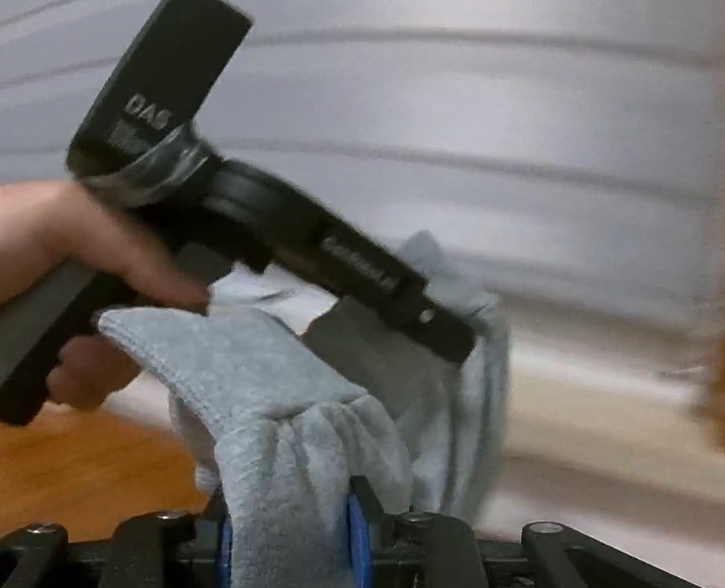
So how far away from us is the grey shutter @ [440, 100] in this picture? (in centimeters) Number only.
52.3
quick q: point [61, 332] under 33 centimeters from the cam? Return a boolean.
true
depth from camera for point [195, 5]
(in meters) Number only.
0.184
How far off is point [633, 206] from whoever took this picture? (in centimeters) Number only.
46.1
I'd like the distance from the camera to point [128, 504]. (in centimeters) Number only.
41.0
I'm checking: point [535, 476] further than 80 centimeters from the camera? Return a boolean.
false
